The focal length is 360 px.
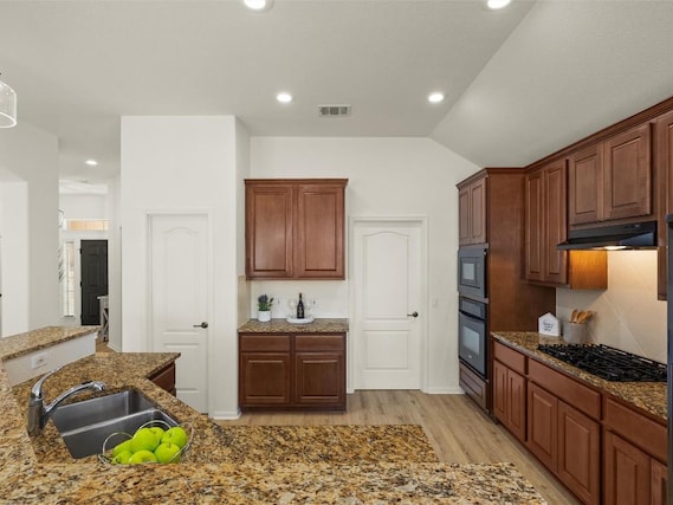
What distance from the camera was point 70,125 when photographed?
3.99 meters

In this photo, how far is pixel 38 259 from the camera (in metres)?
4.17

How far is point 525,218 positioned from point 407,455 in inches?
115

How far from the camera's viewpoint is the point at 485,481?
31.4 inches

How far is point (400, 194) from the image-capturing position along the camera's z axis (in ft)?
14.4

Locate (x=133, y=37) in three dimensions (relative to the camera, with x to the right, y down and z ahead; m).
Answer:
(-1.34, -1.42, 2.38)

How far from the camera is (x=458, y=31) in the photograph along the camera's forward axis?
228cm

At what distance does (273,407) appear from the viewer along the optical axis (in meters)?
3.70

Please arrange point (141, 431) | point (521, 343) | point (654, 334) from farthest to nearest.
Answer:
point (521, 343)
point (654, 334)
point (141, 431)

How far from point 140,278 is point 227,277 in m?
0.92

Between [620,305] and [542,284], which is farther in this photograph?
[542,284]

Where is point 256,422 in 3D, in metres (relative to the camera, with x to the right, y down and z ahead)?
(-0.80, 1.69, 3.56)

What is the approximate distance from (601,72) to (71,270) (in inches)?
372

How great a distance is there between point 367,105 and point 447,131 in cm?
107

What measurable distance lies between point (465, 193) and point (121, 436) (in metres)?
3.81

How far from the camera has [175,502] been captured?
0.68 m

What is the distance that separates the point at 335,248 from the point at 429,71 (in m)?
1.97

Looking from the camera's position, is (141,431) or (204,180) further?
(204,180)

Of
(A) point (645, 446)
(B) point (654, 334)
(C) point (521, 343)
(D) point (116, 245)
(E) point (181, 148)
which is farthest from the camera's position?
(D) point (116, 245)

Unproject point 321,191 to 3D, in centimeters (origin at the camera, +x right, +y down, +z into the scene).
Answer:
(-17, -69, 399)

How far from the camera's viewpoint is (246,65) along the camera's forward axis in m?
2.73

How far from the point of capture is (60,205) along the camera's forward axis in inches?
308
